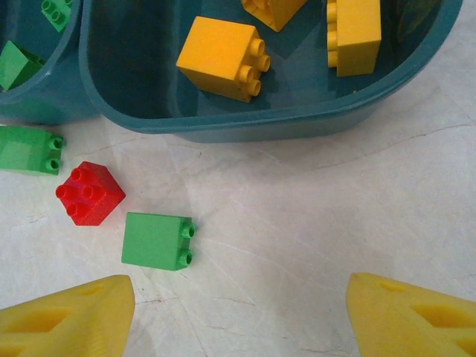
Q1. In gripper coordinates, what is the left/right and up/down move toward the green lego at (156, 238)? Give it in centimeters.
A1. To line the gripper up with the green lego at (156, 238) in its own frame, it should move 4.8 cm to the left and 3.6 cm down.

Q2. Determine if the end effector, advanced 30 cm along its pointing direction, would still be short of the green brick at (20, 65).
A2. No

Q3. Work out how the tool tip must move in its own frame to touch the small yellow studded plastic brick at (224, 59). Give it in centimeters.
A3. The gripper should go 0.8 cm to the left, 6.1 cm up and 10.1 cm forward.

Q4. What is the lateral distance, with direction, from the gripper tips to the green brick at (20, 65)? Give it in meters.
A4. Best guess: 0.158 m to the left.

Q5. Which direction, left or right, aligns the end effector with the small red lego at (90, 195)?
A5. Left for the small red lego at (90, 195).

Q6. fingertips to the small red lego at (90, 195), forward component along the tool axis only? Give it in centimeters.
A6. I'd say 9.7 cm.

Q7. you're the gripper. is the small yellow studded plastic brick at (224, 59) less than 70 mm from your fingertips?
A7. No

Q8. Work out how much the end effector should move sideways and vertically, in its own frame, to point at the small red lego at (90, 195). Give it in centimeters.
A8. The in-plane displacement from the gripper axis to the small red lego at (90, 195) amounts to 9.6 cm to the left and 2.0 cm down.

